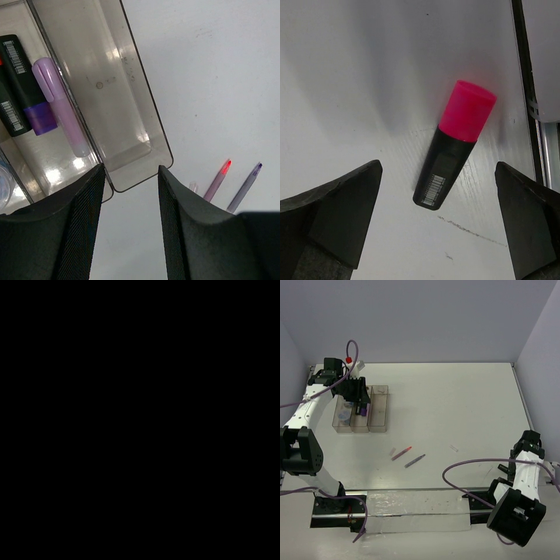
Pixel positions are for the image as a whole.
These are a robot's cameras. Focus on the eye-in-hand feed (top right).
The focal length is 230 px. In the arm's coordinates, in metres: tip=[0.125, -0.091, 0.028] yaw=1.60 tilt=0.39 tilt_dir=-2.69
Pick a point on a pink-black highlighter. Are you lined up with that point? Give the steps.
Pink-black highlighter: at (452, 152)
Where the gripper would land: (439, 161)
Gap right in the picture ≈ 0.008 m
Gap up in the picture ≈ 0.009 m
Picture right, in the arm's axes = (cos(yaw), sin(yaw)) = (cos(1.60), sin(1.60)) = (-0.029, 1.000)
Picture up, in the arm's axes = (-sin(yaw), cos(yaw)) = (-1.000, -0.029)
Move = gap right * picture right + gap up * picture up = 0.008 * (-0.029, 1.000) + 0.009 * (-1.000, -0.029) = (-0.009, 0.008) m
New position = tip + move = (0.125, -0.091) + (-0.009, 0.008) = (0.116, -0.083) m
Length of the move = sqrt((-0.009)^2 + 0.008^2) = 0.012 m
Lined up (within 0.02 m)? 0.012 < 0.02, so yes
